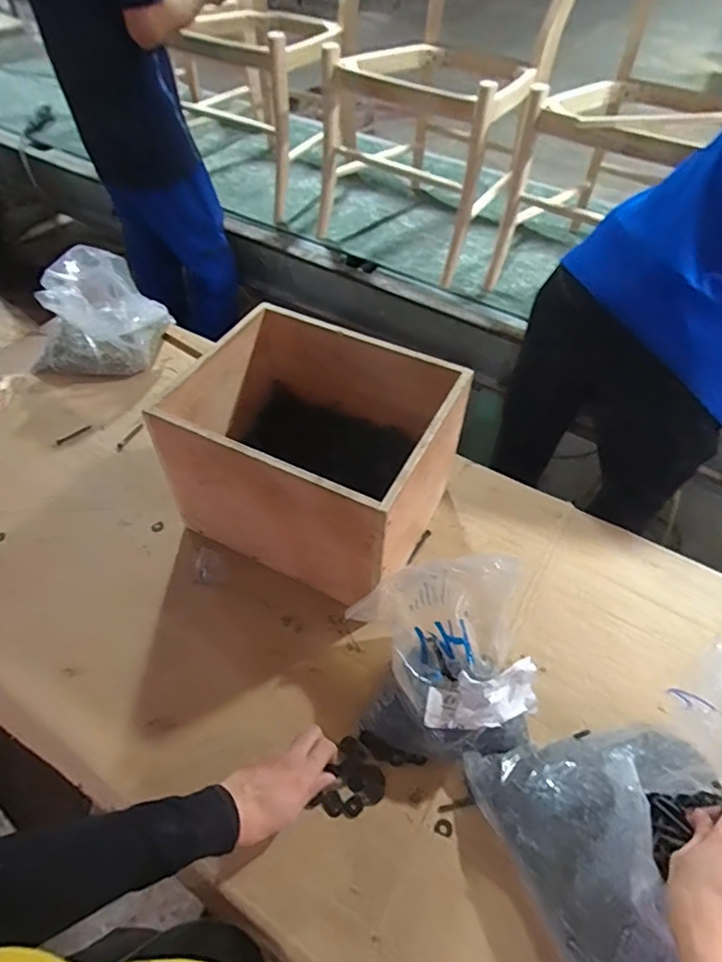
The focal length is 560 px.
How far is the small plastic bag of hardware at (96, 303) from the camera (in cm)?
107.5
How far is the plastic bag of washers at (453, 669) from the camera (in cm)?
63.3
